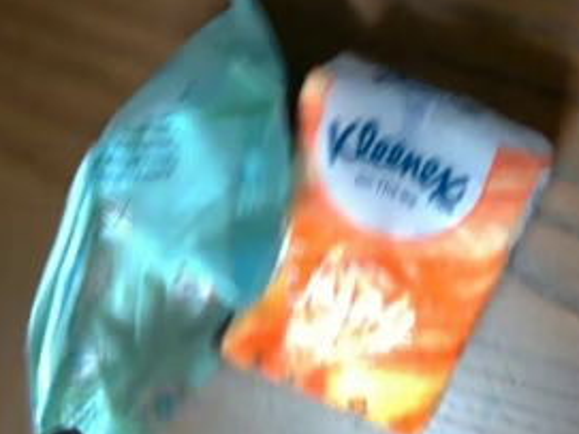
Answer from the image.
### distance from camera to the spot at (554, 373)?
The depth of the spot at (554, 373) is 17 centimetres.

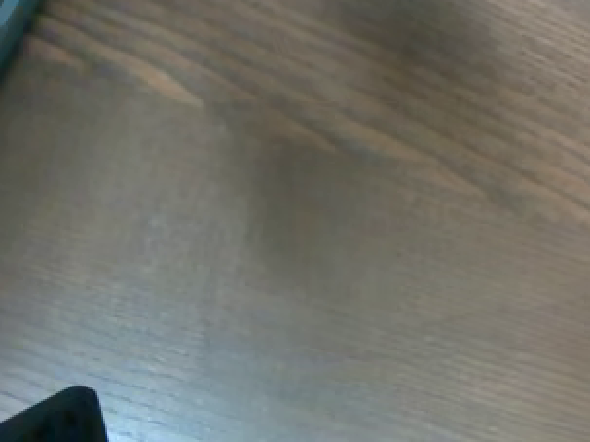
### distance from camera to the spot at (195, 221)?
The depth of the spot at (195, 221) is 34 centimetres.

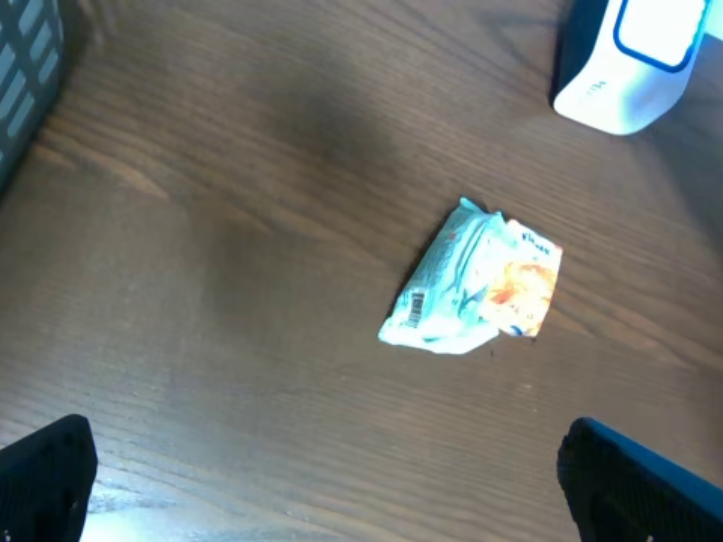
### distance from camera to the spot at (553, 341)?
The depth of the spot at (553, 341) is 40 centimetres.

